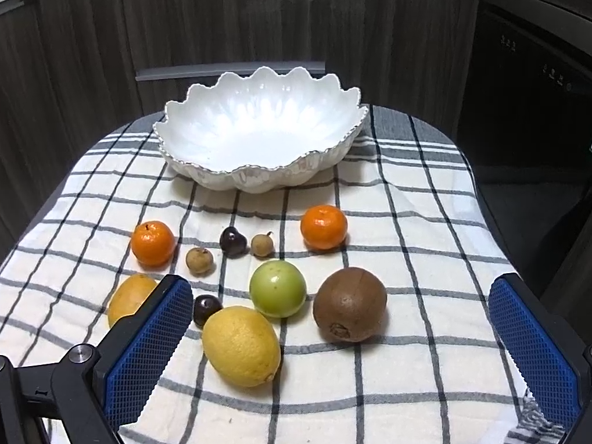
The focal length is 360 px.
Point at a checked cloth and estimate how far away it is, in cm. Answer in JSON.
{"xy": [336, 423], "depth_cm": 21.2}
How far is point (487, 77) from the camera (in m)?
0.816
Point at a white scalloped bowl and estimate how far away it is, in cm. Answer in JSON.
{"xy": [261, 173], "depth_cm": 36.2}
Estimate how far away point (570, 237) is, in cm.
49.3
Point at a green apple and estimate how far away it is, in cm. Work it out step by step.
Location: (277, 287)
Edge pixels: (255, 269), (301, 309)
Size in pixels = √((301 − 255)² + (309 − 269)²) = 61 px
Physical size ≈ 5.0 cm
Distance = focal length × physical size ÷ size in pixels = 360 × 5.0 ÷ 61 = 29.5 cm
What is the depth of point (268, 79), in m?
0.575
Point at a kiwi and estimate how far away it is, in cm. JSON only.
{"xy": [350, 312], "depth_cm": 24.9}
